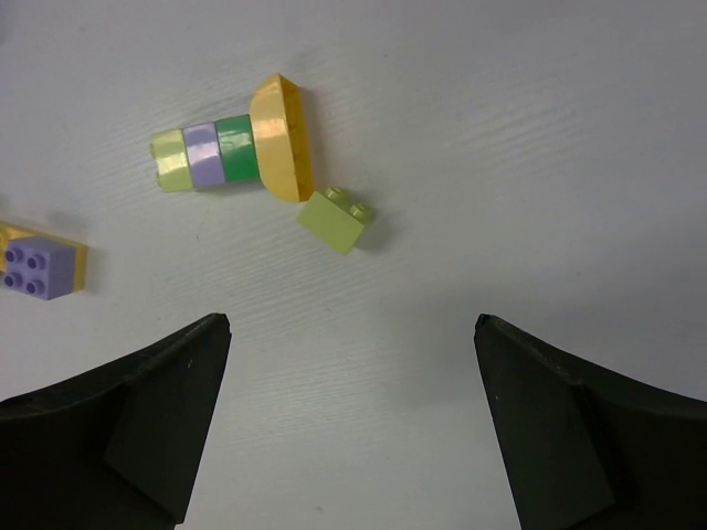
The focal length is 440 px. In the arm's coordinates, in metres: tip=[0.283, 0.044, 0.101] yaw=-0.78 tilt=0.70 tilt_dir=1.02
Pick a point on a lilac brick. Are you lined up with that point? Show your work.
Lilac brick: pixel (40, 264)
Spot straight below the gripper: (386, 267)
Error right in the picture ≈ -0.202 m
Error up in the picture ≈ 0.004 m
Picture right, in the arm's axes = (cos(yaw), sin(yaw)) = (cos(-0.78), sin(-0.78)) = (0.711, -0.703)
Picture up, in the arm's axes = (-sin(yaw), cos(yaw)) = (0.703, 0.711)
Move = error right × picture right + error up × picture up = -0.202 × (0.711, -0.703) + 0.004 × (0.703, 0.711) = (-0.141, 0.145) m
New position = tip + move = (0.283, 0.044) + (-0.141, 0.145) = (0.142, 0.189) m
Length of the move = √((-0.141)² + 0.145²) = 0.202 m
Lined up (within 0.02 m)? 0.202 ≥ 0.02, so no
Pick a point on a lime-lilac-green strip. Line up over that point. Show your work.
Lime-lilac-green strip: pixel (234, 131)
Spot straight below the gripper: (386, 267)
Error right in the picture ≈ -0.072 m
Error up in the picture ≈ 0.075 m
Picture right, in the arm's axes = (cos(yaw), sin(yaw)) = (cos(-0.78), sin(-0.78)) = (0.711, -0.703)
Picture up, in the arm's axes = (-sin(yaw), cos(yaw)) = (0.703, 0.711)
Move = error right × picture right + error up × picture up = -0.072 × (0.711, -0.703) + 0.075 × (0.703, 0.711) = (0.002, 0.104) m
New position = tip + move = (0.283, 0.044) + (0.002, 0.104) = (0.285, 0.148) m
Length of the move = √(0.002² + 0.104²) = 0.104 m
Lined up already (within 0.02 m)? 0.104 ≥ 0.02, so no
